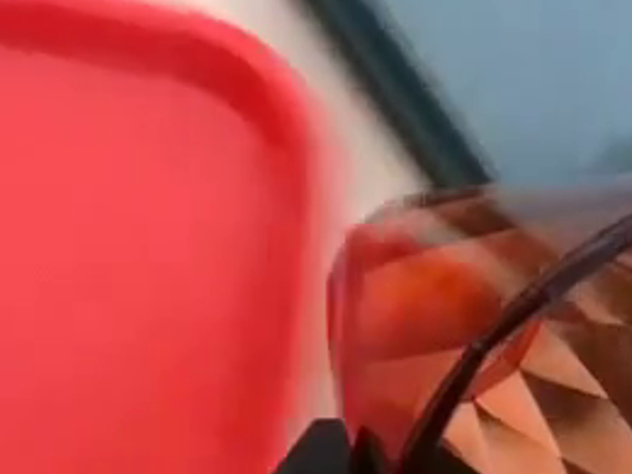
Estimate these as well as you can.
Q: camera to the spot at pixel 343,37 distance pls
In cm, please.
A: Roughly 33.3 centimeters from the viewpoint.
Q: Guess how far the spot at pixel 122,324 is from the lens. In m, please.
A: It's roughly 0.297 meters from the lens.
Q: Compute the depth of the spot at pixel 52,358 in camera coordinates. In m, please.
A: Close to 0.289 meters.
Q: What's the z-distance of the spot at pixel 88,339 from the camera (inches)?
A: About 11.6 inches.
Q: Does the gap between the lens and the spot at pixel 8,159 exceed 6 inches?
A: yes
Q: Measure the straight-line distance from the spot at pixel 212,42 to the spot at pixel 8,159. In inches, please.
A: Around 3.6 inches, point to point.
